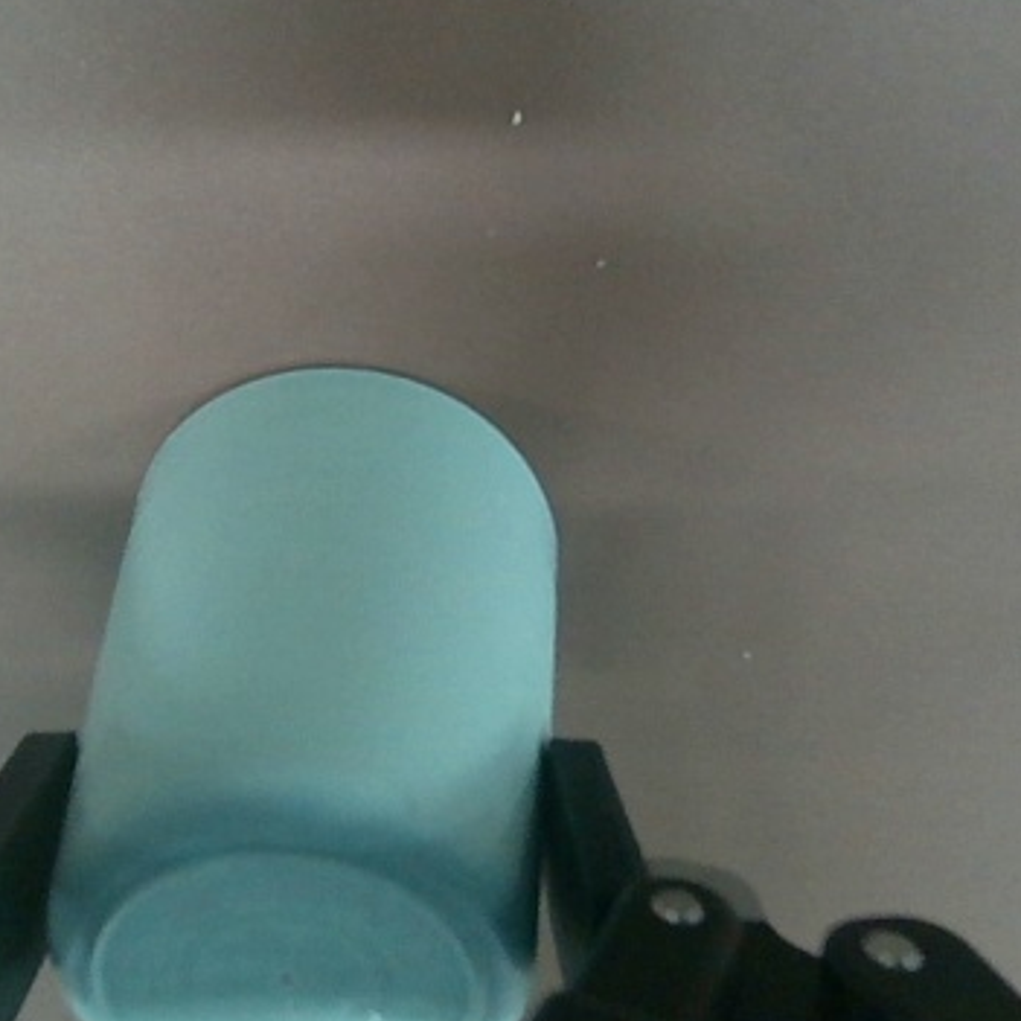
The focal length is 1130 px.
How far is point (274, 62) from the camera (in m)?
0.162
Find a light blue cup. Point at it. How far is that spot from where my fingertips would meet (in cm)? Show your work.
Where the fingertips would meet: pixel (320, 792), depth: about 16.4 cm
Light blue cup: pixel (292, 894), depth: about 11.9 cm
Ahead = object depth - fingertip depth = 11.9 - 16.4 = -4.5 cm
Right of the fingertips: about 0.0 cm
Down from the fingertips: about -0.6 cm
Total distance = sqrt(ahead^2 + right^2 + down^2) = sqrt((-4.5)^2 + 0.0^2 + (-0.6)^2) = 4.5 cm
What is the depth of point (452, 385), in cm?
18.2
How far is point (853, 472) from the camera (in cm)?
18.5
